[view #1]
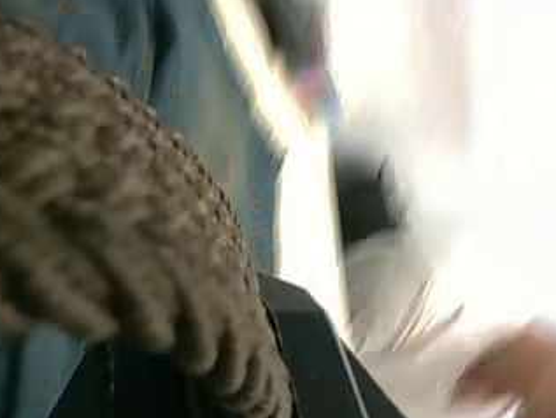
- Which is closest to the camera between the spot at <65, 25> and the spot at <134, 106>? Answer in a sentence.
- The spot at <134, 106> sits closer.
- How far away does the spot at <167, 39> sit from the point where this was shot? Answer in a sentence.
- It's roughly 0.407 m from the lens.
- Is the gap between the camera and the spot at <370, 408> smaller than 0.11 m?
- yes
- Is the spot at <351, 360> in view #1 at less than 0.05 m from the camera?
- no
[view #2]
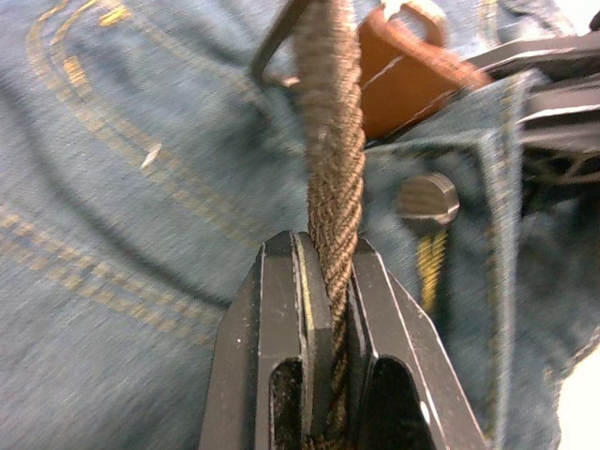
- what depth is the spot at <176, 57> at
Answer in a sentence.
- Its depth is about 0.142 m.
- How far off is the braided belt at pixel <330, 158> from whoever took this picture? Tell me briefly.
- Maybe 0.075 m.
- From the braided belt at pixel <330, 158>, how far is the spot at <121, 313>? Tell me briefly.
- Roughly 0.077 m.
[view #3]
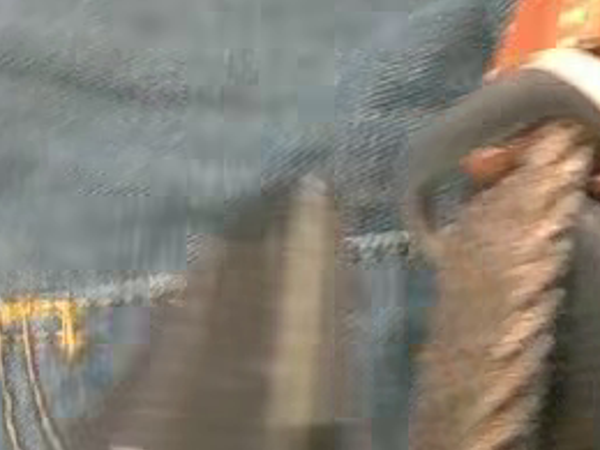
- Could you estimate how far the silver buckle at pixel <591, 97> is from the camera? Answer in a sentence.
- Its depth is about 0.082 m.
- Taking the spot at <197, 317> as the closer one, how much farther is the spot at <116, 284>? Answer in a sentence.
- The spot at <116, 284> sits 0.078 m further back.
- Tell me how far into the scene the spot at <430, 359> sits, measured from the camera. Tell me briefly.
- About 0.079 m from the camera.
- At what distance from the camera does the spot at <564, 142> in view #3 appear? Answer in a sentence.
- It's roughly 0.085 m from the lens.
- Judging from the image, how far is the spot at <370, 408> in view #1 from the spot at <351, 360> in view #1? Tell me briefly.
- 0.006 m or so.
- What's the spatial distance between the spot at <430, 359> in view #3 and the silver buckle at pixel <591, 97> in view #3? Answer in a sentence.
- It's about 0.029 m.
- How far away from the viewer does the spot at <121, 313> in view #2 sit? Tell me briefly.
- About 0.107 m from the camera.
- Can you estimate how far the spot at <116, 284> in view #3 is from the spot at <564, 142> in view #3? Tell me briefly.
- ~0.086 m
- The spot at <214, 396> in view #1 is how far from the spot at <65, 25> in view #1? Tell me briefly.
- Roughly 0.259 m.
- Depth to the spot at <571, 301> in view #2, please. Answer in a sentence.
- The depth is 0.131 m.
